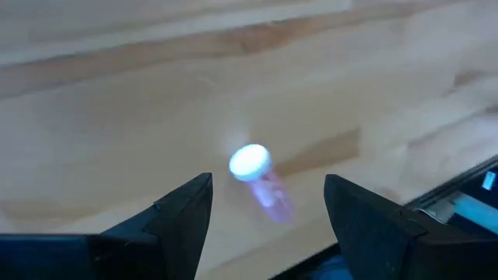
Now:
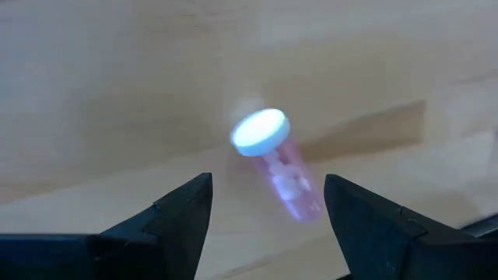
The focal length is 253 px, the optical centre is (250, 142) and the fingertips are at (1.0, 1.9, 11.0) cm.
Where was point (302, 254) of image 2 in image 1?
[277, 246]
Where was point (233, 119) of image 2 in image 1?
[228, 153]
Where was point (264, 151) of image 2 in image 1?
[255, 177]
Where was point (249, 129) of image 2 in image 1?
[240, 160]
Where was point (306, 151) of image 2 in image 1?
[280, 169]
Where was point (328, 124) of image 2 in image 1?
[295, 149]
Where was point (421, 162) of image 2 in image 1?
[358, 170]
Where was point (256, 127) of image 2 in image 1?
[245, 158]
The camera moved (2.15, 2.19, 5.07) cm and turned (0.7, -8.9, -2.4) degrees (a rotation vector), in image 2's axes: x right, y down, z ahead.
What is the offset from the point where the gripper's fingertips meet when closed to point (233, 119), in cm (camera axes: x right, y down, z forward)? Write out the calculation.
Same point in image 1: (228, 153)
Lens distortion: small
With the camera's turn undone = (228, 153) rotated by (-0.7, 8.9, 2.4) degrees = (267, 156)
Shift in y = 156 − 119 = 37 px
Pixels from centre = 156 − 142 = 14 px
Depth = (focal length × move down − pixels from centre × move ahead) / shift = (253 × 2.19 − 14 × 5.07) / 37 = (554.07 − 70.98) / 37 = 483.09 / 37 = 13.1 cm
Right of the camera = (x − centre x) × depth / focal length = (233 − 250) × 13.1 / 253 = -0.9 cm
Down from the camera = (y − centre y) × depth / focal length = (119 − 142) × 13.1 / 253 = -1.2 cm
From the fingertips = (right, down, depth) − fingertips = (-0.9, -1.2, 13.1) − (1.0, 1.9, 11.0) = (-1.9, -3.1, 2.1) cm
Would closing now pinch that exact spot? no
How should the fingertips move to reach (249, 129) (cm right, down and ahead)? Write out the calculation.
Same point in image 1: (240, 160)
Lens distortion: small
With the camera's turn undone = (240, 160) rotated by (-0.7, 8.9, 2.4) degrees = (279, 164)
Shift in y = 164 − 129 = 35 px
Pixels from centre = 164 − 142 = 22 px
Depth = (focal length × move down − pixels from centre × move ahead) / shift = (253 × 2.19 − 22 × 5.07) / 35 = (554.07 − 111.54) / 35 = 442.53 / 35 = 12.6 cm
Right of the camera = (x − centre x) × depth / focal length = (249 − 250) × 12.6 / 253 = 0.0 cm
Down from the camera = (y − centre y) × depth / focal length = (129 − 142) × 12.6 / 253 = -0.6 cm
From the fingertips = (right, down, depth) − fingertips = (0.0, -0.6, 12.6) − (1.0, 1.9, 11.0) = (-1.0, -2.5, 1.6) cm
Would closing now pinch that exact spot? no
